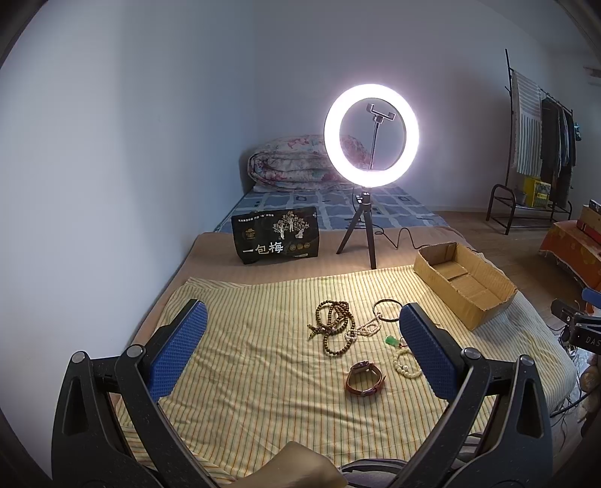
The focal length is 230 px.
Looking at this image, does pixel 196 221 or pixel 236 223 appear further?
pixel 196 221

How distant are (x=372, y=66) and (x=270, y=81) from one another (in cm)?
81.3

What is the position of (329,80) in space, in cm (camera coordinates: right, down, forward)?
(22.4, -121.1, 147.6)

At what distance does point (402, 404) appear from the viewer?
262 millimetres

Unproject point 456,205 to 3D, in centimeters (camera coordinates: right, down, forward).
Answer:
(153.7, -31.3, 190.2)

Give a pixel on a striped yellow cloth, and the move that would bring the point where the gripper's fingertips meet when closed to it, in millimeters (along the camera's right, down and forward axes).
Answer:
(244, 360), offset (-99, 182, 227)

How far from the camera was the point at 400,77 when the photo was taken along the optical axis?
1.420 metres

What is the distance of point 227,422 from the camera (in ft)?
0.816

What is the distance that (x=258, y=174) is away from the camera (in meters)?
1.314

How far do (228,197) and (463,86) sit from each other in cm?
218.5

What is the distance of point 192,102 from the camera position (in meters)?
0.658

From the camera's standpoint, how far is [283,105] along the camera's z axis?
5.169 feet

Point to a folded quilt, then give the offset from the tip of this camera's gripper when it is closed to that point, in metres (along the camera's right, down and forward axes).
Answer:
(293,165), offset (-0.043, -0.459, 1.188)

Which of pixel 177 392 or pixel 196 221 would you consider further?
pixel 196 221

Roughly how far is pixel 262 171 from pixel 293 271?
2.864ft

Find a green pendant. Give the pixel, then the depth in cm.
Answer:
(391,341), 37.9 cm

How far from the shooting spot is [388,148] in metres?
1.720

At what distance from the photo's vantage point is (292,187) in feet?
4.486

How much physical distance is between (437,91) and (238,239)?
6.594 ft

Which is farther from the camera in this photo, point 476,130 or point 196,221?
point 476,130

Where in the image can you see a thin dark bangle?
[387, 310]

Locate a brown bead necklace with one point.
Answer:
(334, 325)

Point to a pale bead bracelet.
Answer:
(405,368)
